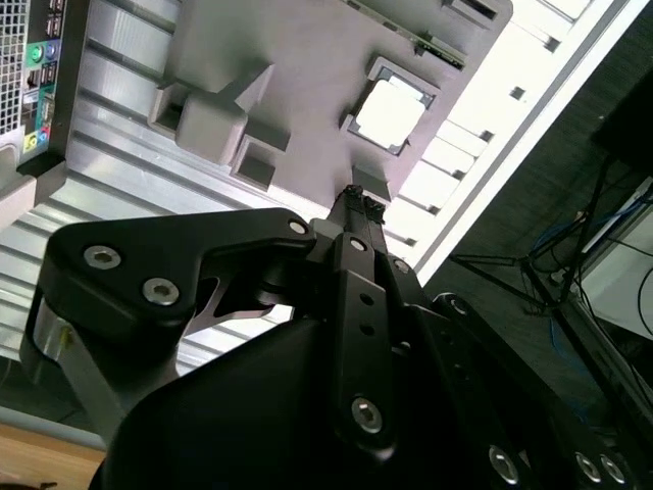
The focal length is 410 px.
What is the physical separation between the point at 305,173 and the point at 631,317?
4.885ft

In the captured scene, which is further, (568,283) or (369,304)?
(568,283)

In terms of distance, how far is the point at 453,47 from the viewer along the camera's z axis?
0.986 feet

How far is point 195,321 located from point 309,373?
3.4 cm

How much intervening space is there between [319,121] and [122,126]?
0.559 feet

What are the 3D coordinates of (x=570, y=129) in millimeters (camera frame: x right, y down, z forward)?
(711, -329, 1158)

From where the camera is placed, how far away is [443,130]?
1.118ft

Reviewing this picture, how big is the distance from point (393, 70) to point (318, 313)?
0.831ft

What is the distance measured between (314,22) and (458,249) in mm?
1192

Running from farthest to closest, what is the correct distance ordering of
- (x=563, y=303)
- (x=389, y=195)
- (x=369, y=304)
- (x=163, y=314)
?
(x=563, y=303), (x=389, y=195), (x=369, y=304), (x=163, y=314)

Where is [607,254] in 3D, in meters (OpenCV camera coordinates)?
(0.860, 0.035, 1.219)

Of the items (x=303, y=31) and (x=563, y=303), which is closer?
(x=303, y=31)

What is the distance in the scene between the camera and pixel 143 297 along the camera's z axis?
7.0 centimetres

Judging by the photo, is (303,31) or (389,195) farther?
(389,195)

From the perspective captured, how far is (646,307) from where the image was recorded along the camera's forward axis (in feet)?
4.359

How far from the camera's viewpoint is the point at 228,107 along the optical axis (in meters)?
0.198

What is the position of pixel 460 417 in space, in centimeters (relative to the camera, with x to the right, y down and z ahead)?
(2.4, 3.1, 7.1)

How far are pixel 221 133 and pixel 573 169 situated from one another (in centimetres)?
131.7

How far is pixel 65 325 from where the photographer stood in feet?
0.239

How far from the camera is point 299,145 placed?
34.5 cm

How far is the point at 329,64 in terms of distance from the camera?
31.1cm

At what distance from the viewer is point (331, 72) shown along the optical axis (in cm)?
31.4

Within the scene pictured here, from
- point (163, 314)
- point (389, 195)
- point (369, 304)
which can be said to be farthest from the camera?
point (389, 195)
